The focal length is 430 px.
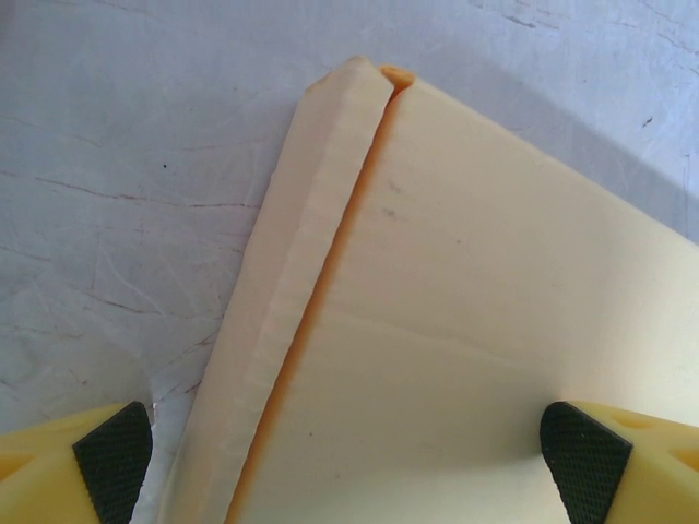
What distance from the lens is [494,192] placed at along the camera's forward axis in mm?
81

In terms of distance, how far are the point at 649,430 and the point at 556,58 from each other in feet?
0.30

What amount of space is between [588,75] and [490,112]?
0.111 feet

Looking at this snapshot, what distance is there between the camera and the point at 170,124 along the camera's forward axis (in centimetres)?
8.5

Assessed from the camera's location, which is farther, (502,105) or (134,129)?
(502,105)

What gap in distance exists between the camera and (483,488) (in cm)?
9.7

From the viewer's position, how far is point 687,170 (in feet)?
0.47

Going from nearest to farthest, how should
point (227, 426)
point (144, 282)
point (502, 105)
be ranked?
point (227, 426) → point (144, 282) → point (502, 105)

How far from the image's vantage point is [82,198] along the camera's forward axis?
83mm

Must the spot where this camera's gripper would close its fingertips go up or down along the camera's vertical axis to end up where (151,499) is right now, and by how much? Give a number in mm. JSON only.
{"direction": "down", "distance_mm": 22}

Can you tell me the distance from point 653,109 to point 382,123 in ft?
0.35

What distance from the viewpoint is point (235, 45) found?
0.09 meters

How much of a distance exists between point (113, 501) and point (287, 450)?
0.04 m

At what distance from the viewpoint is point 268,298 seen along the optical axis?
7.4cm

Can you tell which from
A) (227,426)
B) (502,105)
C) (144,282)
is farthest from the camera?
(502,105)

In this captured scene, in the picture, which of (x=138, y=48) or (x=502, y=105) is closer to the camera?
(x=138, y=48)

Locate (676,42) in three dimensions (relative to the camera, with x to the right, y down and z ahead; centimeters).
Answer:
(9.9, -6.6, 12.6)

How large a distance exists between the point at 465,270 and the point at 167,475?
0.281ft

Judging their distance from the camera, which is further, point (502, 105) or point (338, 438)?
point (502, 105)

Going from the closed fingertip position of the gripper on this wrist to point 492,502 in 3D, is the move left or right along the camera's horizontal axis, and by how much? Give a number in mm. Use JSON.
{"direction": "right", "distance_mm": 34}

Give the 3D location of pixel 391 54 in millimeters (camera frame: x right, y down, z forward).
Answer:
(11, -48, 97)

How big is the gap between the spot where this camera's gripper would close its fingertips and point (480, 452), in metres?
0.03

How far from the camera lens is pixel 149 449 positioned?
0.09m

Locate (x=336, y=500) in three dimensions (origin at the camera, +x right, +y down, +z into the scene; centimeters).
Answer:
(-0.1, 4.6, 8.3)

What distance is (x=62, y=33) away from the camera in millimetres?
76

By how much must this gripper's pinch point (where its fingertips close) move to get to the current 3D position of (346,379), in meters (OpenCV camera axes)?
(0.000, -0.015, -0.017)

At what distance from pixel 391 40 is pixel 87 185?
0.234 ft
